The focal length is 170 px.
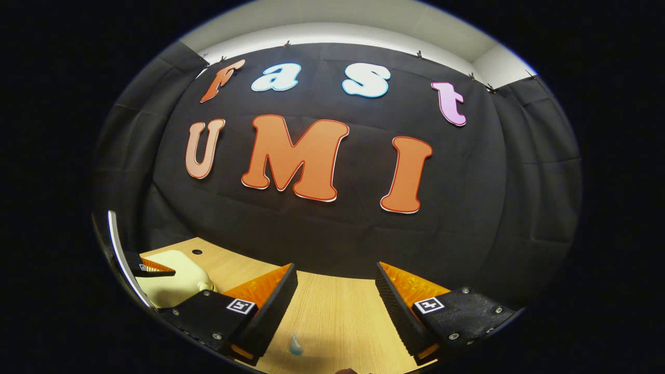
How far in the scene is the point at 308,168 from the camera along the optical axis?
1.763 ft

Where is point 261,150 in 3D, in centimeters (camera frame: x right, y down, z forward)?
(-26.3, -16.7, 53.4)

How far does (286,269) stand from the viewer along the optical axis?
0.131 meters

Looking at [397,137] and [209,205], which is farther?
[209,205]

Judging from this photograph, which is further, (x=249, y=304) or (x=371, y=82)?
(x=371, y=82)

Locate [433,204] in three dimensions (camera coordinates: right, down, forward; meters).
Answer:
(0.369, 0.057, 0.546)

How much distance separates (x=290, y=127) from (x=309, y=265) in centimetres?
61.1

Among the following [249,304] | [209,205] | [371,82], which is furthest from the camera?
[209,205]

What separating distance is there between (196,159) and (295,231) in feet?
1.939

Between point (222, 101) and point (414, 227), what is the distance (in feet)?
3.445

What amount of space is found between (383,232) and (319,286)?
343 millimetres

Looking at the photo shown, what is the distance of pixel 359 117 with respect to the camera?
51.8 cm

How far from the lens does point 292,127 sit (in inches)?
20.80

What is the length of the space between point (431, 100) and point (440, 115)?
8.1cm

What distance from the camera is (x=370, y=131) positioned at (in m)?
0.520

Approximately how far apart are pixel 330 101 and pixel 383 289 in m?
0.622

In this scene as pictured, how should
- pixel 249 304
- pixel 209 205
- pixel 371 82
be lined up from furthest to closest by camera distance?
pixel 209 205 → pixel 371 82 → pixel 249 304

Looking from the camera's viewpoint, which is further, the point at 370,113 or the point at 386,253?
the point at 386,253

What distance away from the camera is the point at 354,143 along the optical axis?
526 millimetres

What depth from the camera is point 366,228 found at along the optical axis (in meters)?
0.569

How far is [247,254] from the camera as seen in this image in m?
0.619

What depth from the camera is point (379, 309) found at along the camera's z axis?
0.423m

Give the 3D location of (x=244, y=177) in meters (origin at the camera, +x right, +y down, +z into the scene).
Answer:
(-0.335, -0.058, 0.548)
